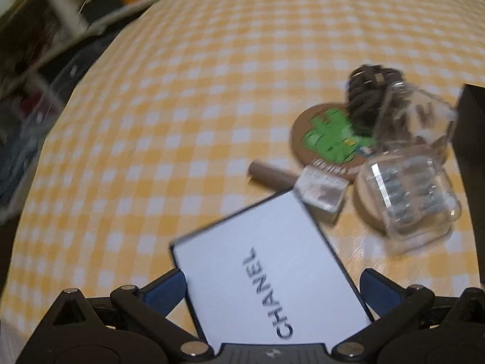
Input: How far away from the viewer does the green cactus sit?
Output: approx. 24.5 cm
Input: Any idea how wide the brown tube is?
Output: approx. 1.9 cm
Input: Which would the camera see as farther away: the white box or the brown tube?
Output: the brown tube
